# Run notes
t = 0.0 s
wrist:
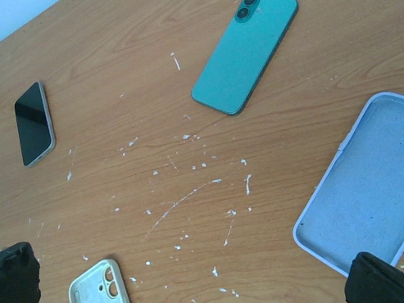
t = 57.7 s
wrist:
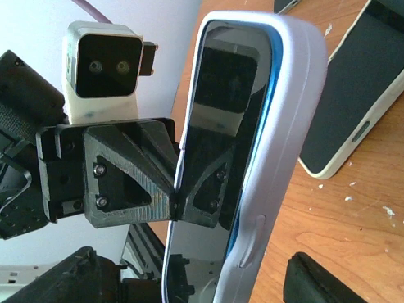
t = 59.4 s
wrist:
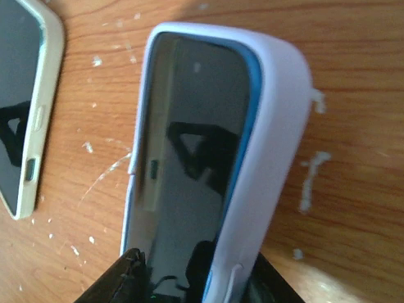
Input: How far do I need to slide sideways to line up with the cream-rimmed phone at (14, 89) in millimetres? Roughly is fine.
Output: Left by 114 mm.
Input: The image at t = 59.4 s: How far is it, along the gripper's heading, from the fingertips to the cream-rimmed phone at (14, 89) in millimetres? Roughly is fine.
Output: Approximately 125 mm.
